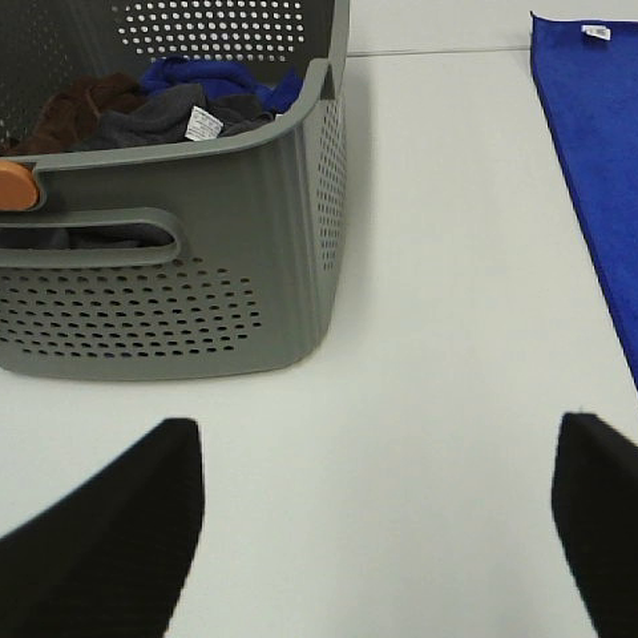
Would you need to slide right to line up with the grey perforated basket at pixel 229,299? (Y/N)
N.
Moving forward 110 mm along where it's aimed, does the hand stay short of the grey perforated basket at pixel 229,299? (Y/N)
Y.
